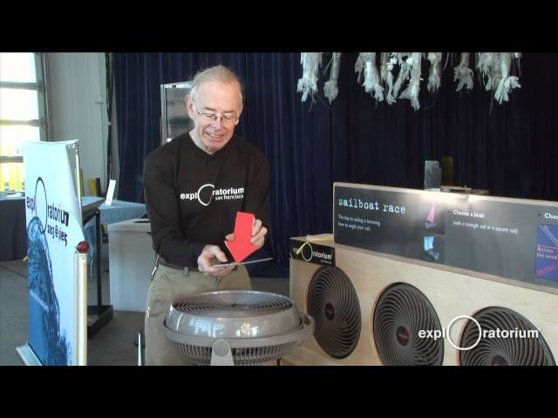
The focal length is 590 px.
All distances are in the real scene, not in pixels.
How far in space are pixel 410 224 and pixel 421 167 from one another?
4.43 m

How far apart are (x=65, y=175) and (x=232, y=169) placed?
0.56 m

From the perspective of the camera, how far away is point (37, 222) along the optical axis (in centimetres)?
247

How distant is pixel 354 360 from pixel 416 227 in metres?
0.62

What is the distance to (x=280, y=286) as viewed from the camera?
5621 mm

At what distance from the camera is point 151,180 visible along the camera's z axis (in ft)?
6.27

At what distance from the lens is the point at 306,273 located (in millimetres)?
2441

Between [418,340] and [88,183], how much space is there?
7490 mm

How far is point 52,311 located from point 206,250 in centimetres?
82

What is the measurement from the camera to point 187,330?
1.50 meters

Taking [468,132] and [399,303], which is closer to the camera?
[399,303]

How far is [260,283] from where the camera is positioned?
5.74 m

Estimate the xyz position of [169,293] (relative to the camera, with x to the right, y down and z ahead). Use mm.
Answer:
(-366, 284, 1974)

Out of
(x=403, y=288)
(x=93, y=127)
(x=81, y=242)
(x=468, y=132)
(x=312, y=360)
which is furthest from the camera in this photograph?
(x=93, y=127)

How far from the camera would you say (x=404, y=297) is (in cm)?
201

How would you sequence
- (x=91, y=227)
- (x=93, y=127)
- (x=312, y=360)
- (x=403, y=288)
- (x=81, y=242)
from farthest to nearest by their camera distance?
(x=93, y=127), (x=91, y=227), (x=312, y=360), (x=403, y=288), (x=81, y=242)

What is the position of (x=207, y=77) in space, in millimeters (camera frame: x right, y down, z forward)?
(-215, -400, 1789)

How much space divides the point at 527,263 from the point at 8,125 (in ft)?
27.1

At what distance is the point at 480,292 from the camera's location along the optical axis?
5.75ft

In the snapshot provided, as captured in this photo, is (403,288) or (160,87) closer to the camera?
(403,288)

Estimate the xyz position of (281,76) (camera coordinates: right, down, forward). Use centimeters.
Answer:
(2, -138, 614)

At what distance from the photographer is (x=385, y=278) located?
2059mm

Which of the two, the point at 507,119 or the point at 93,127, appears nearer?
the point at 507,119
